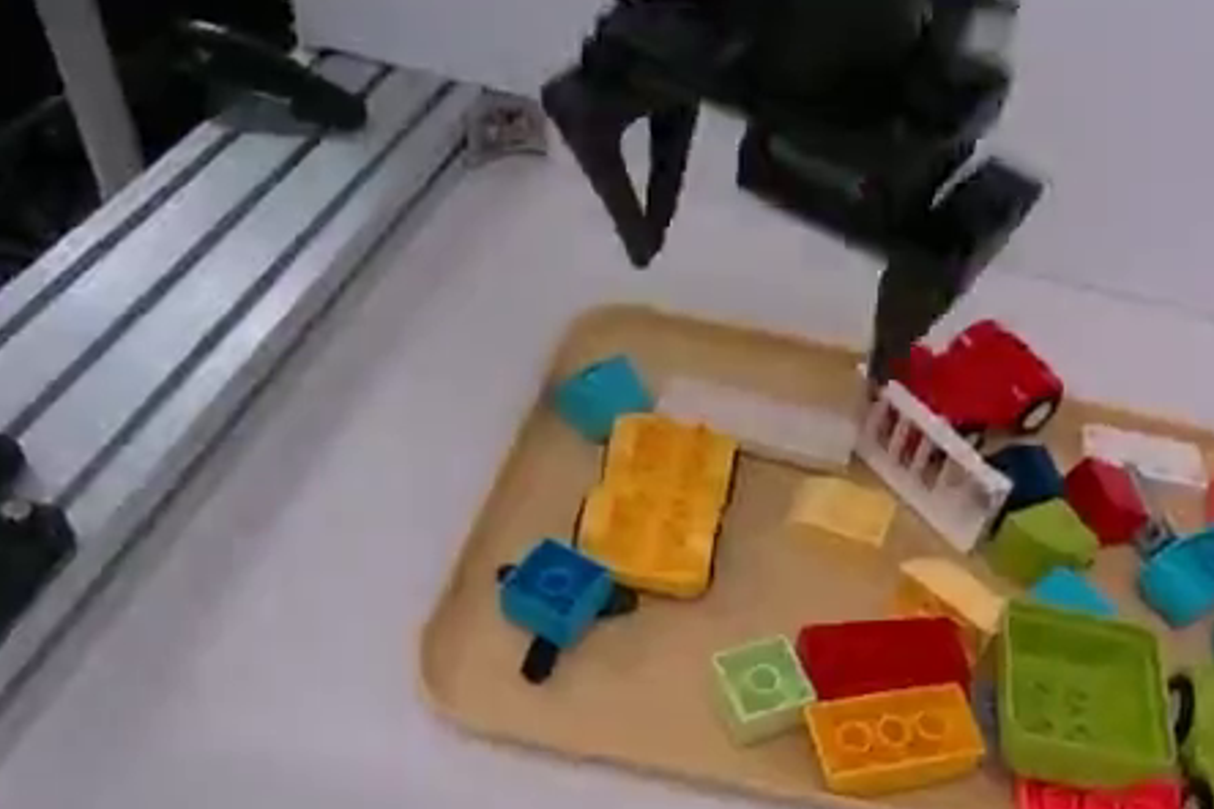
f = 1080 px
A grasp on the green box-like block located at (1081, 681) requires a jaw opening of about 6 cm.
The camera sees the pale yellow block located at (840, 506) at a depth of 48 cm.
